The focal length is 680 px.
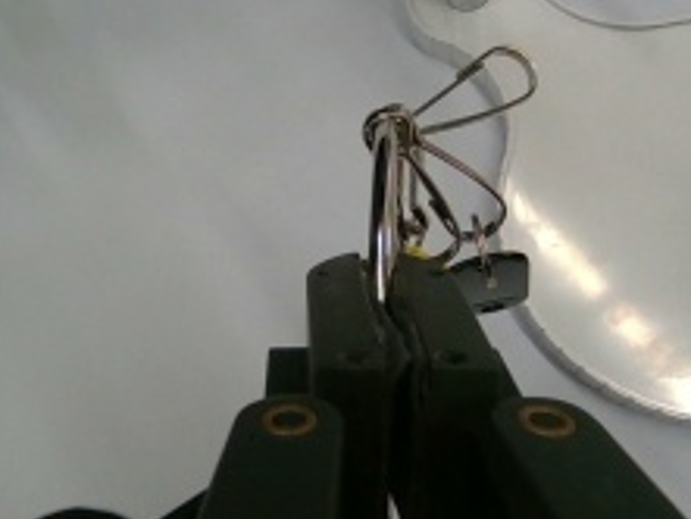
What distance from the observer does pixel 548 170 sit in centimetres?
28.5

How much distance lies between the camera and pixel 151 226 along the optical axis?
0.33m

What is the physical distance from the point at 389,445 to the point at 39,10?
0.39m

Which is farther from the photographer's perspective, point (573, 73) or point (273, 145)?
point (273, 145)

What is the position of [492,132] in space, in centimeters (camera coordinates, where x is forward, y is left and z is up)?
(30.8, -6.6, 5.7)

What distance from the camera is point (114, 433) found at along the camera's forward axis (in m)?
0.31

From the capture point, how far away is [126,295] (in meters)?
0.32

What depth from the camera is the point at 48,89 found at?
0.37 metres

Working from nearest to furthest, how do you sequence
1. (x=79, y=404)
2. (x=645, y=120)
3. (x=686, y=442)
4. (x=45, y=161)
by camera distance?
1. (x=686, y=442)
2. (x=645, y=120)
3. (x=79, y=404)
4. (x=45, y=161)

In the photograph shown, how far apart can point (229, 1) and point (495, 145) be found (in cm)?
16.3

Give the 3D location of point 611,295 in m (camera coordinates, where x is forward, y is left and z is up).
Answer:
(0.266, -0.102, -0.014)

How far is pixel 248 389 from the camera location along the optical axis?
29.9 centimetres

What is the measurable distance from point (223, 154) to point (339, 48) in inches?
3.05

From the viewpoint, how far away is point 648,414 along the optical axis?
0.26 m

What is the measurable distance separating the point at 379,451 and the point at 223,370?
23.2 centimetres

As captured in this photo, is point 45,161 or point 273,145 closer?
point 273,145

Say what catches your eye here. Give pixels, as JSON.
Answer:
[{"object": "small dark tag", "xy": [495, 276]}, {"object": "metal key ring", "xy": [383, 192]}]

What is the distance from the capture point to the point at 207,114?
0.34 metres
